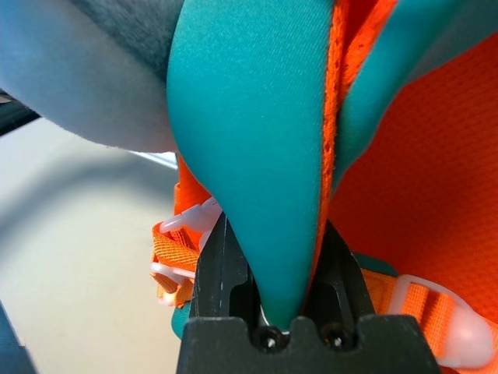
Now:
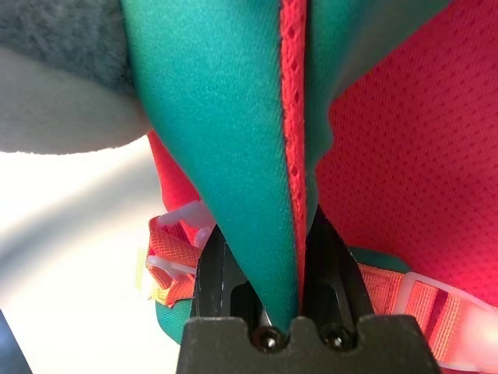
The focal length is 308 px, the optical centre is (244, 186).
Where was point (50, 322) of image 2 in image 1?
[61, 326]
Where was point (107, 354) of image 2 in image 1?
[114, 359]
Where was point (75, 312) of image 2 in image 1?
[85, 319]
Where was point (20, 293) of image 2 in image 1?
[33, 297]
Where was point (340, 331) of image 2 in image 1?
on the gripper
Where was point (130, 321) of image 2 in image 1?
[135, 329]
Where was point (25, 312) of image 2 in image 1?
[37, 315]
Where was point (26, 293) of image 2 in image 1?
[39, 297]
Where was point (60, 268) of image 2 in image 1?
[71, 276]
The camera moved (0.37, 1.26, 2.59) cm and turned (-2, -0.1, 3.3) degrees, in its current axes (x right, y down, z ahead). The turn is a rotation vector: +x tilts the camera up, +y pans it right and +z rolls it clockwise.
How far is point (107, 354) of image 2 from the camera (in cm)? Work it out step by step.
Match in image 1: (114, 359)
Lens distortion: small
With the camera's turn undone = (114, 359) rotated by (2, 0.1, -3.3) degrees = (127, 352)
Disparity in x = 127 - 107 = 20 px
Pixels from centre = 127 - 244 = -117 px
Depth = (focal length × move right - pixels from centre × move ahead) / disparity = (308 × 0.37 - (-117) × 2.59) / 20 = (113.96 - (-303.03)) / 20 = 416.99 / 20 = 20.8 cm
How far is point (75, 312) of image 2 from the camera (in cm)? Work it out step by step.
Match in image 1: (85, 319)
Lens distortion: small
With the camera's turn undone = (85, 319) rotated by (2, 0.1, -3.3) degrees = (96, 315)
Disparity in x = 96 - 75 = 21 px
Pixels from centre = 96 - 244 = -148 px
Depth = (focal length × move right - pixels from centre × move ahead) / disparity = (308 × 0.37 - (-148) × 2.59) / 21 = (113.96 - (-383.32)) / 21 = 497.28 / 21 = 23.7 cm
